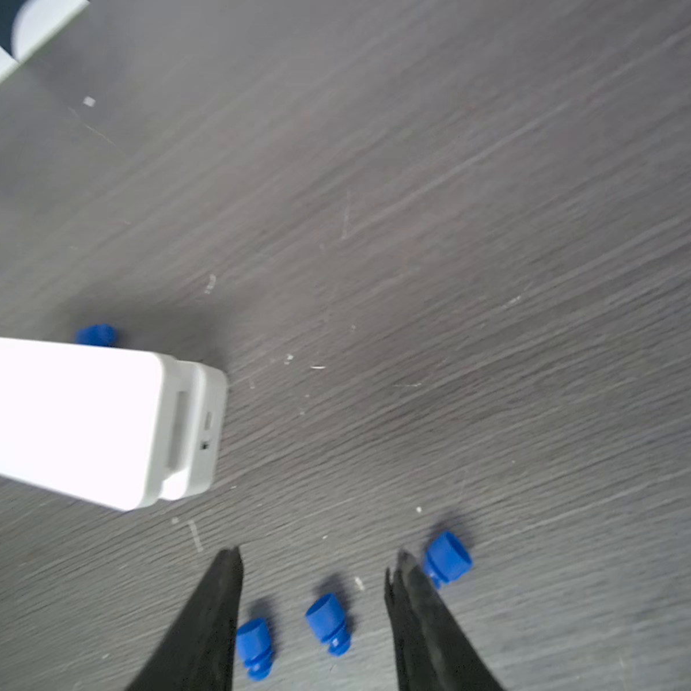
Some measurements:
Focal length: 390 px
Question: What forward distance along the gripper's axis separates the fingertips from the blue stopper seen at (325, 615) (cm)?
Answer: 4.3 cm

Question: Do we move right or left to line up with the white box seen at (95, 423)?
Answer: left

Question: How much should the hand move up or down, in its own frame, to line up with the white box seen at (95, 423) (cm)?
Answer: 2.4 cm down

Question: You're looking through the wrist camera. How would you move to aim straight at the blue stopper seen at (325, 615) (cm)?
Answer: 0.2 cm left, 8.9 cm down

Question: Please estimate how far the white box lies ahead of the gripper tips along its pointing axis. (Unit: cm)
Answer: 8.7 cm

